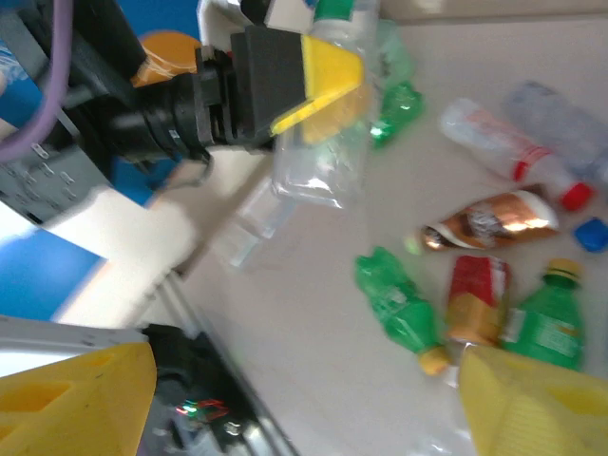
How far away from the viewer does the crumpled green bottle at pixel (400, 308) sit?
about 0.401 meters
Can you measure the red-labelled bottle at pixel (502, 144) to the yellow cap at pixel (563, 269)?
about 0.166 meters
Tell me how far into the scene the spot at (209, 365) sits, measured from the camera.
about 0.549 meters
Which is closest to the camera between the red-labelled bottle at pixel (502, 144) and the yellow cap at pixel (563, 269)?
the yellow cap
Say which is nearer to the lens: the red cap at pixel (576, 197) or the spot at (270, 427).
the red cap at pixel (576, 197)
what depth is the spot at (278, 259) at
about 0.634 meters
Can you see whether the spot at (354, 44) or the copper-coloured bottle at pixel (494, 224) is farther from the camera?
the copper-coloured bottle at pixel (494, 224)
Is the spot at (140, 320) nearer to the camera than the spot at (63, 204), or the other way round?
the spot at (63, 204)
